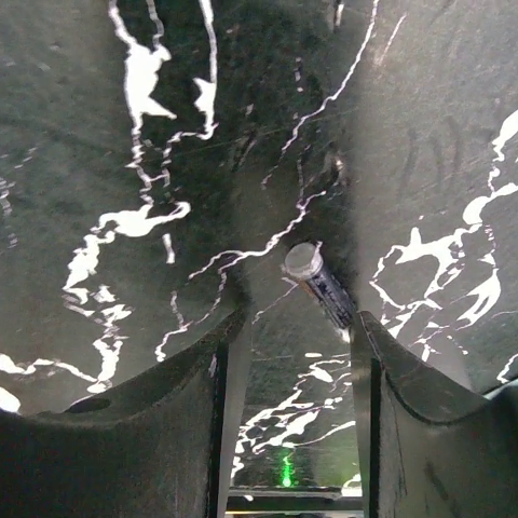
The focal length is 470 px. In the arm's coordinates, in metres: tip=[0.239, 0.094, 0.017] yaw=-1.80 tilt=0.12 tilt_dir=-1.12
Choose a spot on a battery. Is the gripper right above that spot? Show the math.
Battery: at (303, 264)
Where the gripper would land: (296, 303)
Offset right in the picture ≈ 0.002 m
Offset up in the picture ≈ 0.025 m
Picture right, in the arm's axes = (cos(yaw), sin(yaw)) = (cos(-1.80), sin(-1.80)) = (-0.227, -0.974)
Picture up, in the arm's axes = (-sin(yaw), cos(yaw)) = (0.974, -0.227)
Move = offset right * picture right + offset up * picture up = 0.002 * (-0.227, -0.974) + 0.025 * (0.974, -0.227) = (0.024, -0.008) m
New position = tip + move = (0.239, 0.094) + (0.024, -0.008) = (0.263, 0.086) m
Distance to move = sqrt(0.024^2 + (-0.008)^2) = 0.025 m
Lined up (within 0.02 m)? 0.025 >= 0.02, so no
